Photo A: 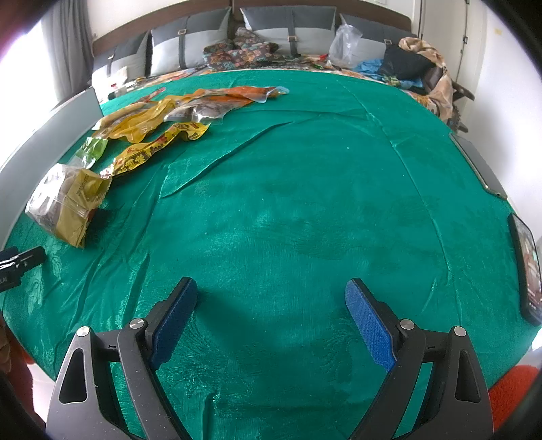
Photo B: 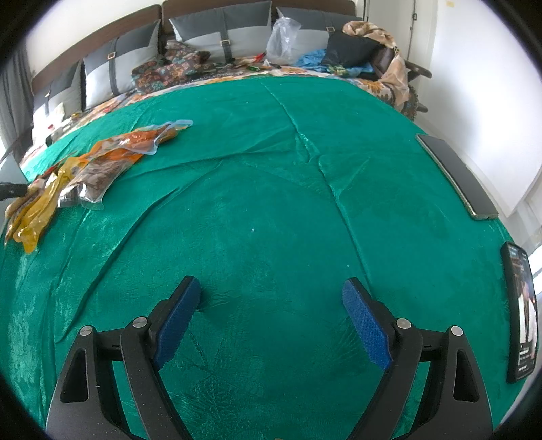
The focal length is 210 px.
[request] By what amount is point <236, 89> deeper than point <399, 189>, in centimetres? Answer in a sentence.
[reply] The depth offset of point <236, 89> relative to point <399, 189> is 18.0 cm.
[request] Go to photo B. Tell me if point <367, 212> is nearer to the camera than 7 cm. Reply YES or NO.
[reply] NO.
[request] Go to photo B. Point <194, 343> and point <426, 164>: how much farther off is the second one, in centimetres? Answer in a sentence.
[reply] Relative to the camera, point <426, 164> is deeper than point <194, 343> by 10.4 cm.
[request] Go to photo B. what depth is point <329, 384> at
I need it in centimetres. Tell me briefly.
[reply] The distance between the lens and point <329, 384> is 8.1 cm.
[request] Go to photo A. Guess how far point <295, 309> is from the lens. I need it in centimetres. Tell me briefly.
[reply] From the lens, point <295, 309> is about 11.0 cm away.
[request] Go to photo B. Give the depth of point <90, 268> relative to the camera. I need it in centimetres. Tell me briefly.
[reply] The scene depth at point <90, 268> is 11.9 cm.
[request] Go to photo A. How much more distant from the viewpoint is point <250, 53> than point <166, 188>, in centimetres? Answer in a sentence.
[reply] From the viewpoint, point <250, 53> is farther than point <166, 188> by approximately 58.7 cm.
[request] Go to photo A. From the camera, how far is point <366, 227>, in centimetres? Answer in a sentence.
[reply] From the look of it, point <366, 227> is 14.2 cm from the camera.
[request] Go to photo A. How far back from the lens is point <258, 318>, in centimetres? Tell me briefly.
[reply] The camera is separated from point <258, 318> by 10.7 cm.
